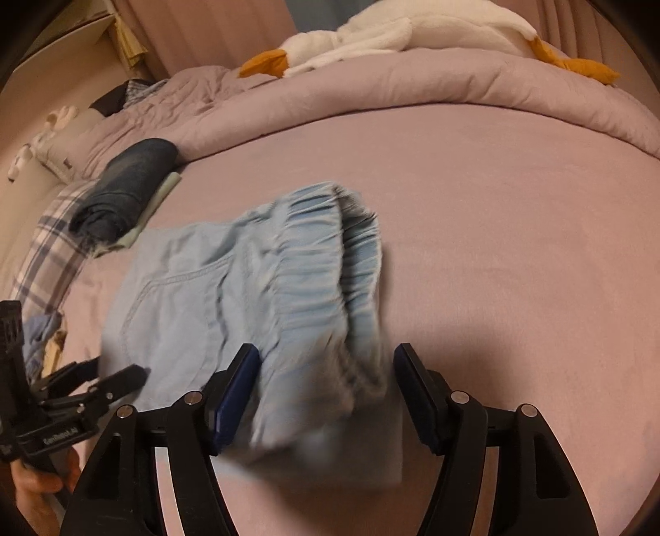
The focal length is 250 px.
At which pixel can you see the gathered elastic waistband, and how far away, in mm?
[322, 264], 114 mm

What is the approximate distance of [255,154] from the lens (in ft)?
1.11

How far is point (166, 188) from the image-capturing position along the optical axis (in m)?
0.38

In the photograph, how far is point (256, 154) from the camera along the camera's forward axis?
0.34 m

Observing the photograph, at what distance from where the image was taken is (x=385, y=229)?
17.8 cm

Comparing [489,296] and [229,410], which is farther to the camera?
[489,296]

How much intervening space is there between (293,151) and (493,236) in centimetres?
26.4

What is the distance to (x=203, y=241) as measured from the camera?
18.4cm

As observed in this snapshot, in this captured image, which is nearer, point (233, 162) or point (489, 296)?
point (489, 296)

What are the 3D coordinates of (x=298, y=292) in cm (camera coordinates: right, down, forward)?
(-1.3, 0.4, 11.1)

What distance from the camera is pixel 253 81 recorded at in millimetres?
511

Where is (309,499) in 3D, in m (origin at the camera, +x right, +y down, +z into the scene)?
(-0.009, 0.107, 0.091)

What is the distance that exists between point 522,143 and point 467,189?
12.8cm

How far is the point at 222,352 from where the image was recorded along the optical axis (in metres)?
0.14

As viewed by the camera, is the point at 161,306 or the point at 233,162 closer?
the point at 161,306

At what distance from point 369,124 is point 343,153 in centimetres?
7.9

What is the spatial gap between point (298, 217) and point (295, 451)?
0.11 meters

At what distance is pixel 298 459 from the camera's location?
97mm
